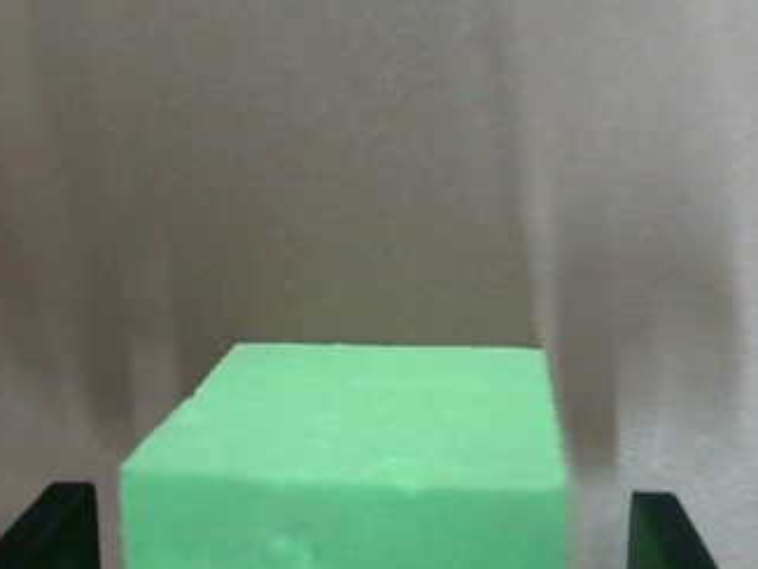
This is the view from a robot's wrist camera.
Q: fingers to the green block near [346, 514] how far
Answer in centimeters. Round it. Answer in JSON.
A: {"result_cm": 6}
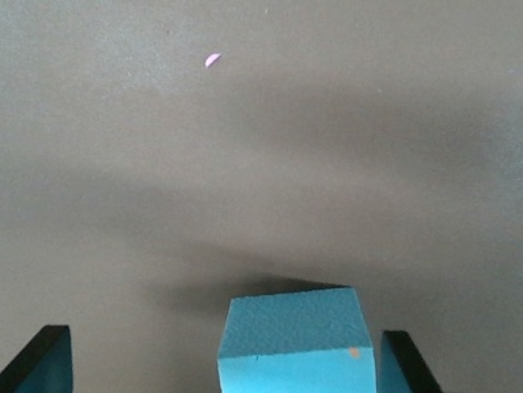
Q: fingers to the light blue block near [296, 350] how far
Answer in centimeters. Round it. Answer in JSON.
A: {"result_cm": 4}
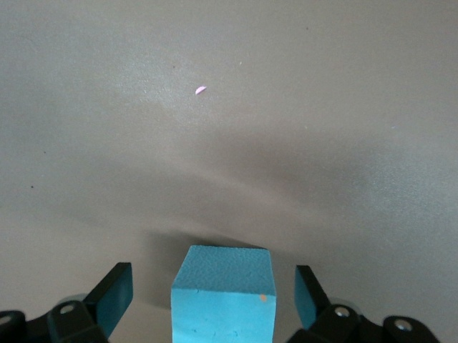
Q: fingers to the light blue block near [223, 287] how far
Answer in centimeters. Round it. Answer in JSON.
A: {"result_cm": 1}
